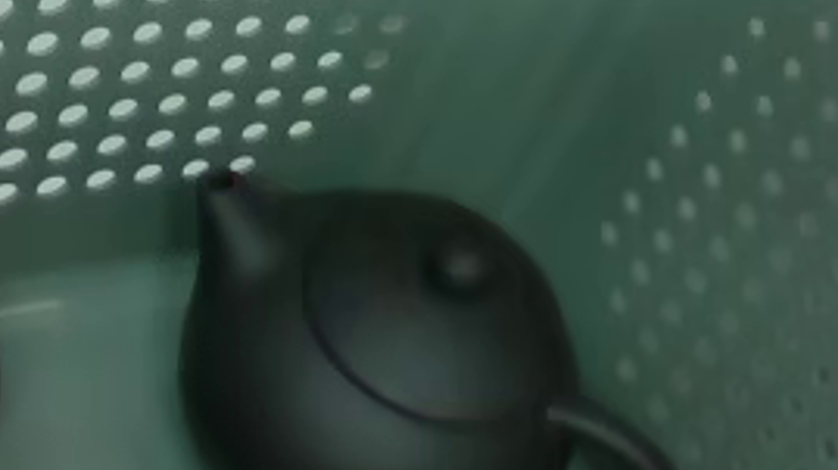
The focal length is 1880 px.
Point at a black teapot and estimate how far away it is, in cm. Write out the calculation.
Position in the image: (384, 399)
Opposite edges: (181, 357), (593, 403)
Span in the image = √((593 − 181)² + (403 − 357)²) = 415 px
Physical span ≈ 8.2 cm
Depth = focal length × physical span / span in the image = 1880 × 8.2 / 415 = 37.1 cm
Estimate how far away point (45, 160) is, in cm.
36.4
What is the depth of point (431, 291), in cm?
35.9
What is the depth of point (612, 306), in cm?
39.3
